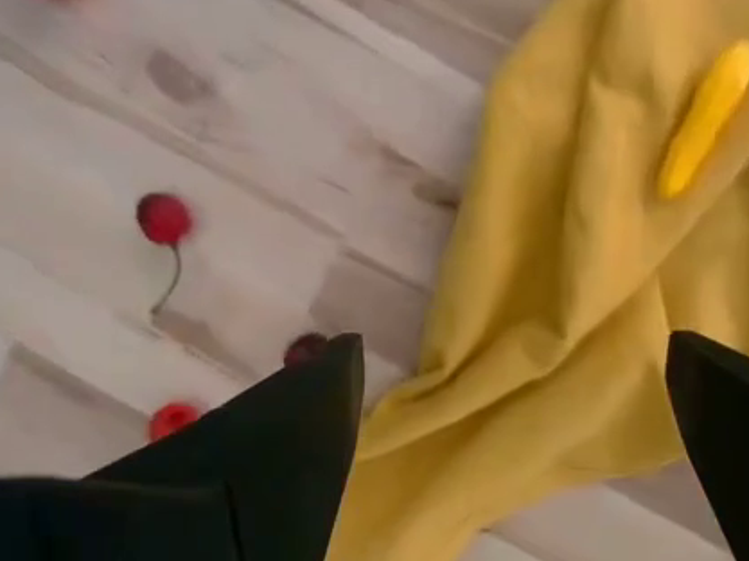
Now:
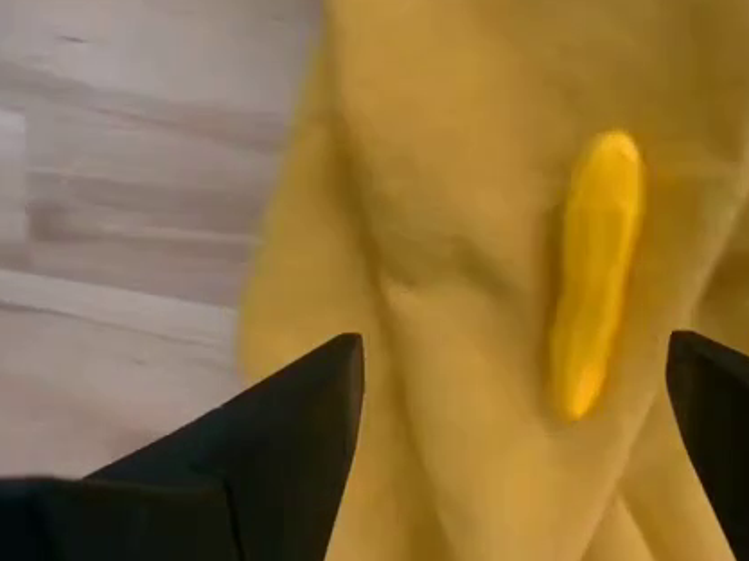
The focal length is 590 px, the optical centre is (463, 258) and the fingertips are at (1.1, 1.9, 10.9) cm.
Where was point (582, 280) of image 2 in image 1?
[704, 111]
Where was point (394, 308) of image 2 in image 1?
[591, 94]
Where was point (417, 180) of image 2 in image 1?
[641, 25]
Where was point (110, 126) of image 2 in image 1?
out of view
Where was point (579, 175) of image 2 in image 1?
[725, 56]
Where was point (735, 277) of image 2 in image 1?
out of view
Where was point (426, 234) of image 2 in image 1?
[630, 57]
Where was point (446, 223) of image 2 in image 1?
[643, 55]
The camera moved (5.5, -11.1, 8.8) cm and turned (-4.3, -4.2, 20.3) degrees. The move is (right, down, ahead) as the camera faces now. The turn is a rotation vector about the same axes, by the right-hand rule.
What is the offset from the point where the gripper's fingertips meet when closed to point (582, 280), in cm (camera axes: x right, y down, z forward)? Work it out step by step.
In image 1: (704, 111)
Lens distortion: small
Corrected for the turn = (704, 111) rotated by (4.3, 4.2, -20.3) degrees = (684, -29)
Parallax in y = -29 - 280 = -309 px
Pixels from centre = -29 - 258 = -287 px
Depth = (focal length · move down - pixels from centre · move ahead) / parallax = (590 · (-11.1) - (-287) · 8.8) / (-309) = (-6549 - (-2525.6)) / (-309) = -4023.4 / (-309) = 13.0 cm
Right of the camera = (x - centre x) · depth / focal length = (582 - 463) · 13.0 / 590 = 2.6 cm
Down from the camera = (y - centre y) · depth / focal length = (280 - 258) · 13.0 / 590 = 0.5 cm
From the fingertips = (right, down, depth) - fingertips = (2.6, 0.5, 13.0) - (1.1, 1.9, 10.9) = (1.5, -1.4, 2.1) cm
Would closing now pinch that exact spot? no
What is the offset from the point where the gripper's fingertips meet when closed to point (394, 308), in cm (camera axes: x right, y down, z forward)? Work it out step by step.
In image 1: (591, 94)
Lens distortion: small
Corrected for the turn = (591, 94) rotated by (4.3, 4.2, -20.3) degrees = (564, -1)
Parallax in y = -1 - 308 = -309 px
Pixels from centre = -1 - 258 = -259 px
Depth = (focal length · move down - pixels from centre · move ahead) / parallax = (590 · (-11.1) - (-259) · 8.8) / (-309) = (-6549 - (-2279.2)) / (-309) = -4269.8 / (-309) = 13.8 cm
Right of the camera = (x - centre x) · depth / focal length = (394 - 463) · 13.8 / 590 = -1.6 cm
Down from the camera = (y - centre y) · depth / focal length = (308 - 258) · 13.8 / 590 = 1.2 cm
From the fingertips = (right, down, depth) - fingertips = (-1.6, 1.2, 13.8) - (1.1, 1.9, 10.9) = (-2.7, -0.7, 2.9) cm
Would closing now pinch that exact spot? no
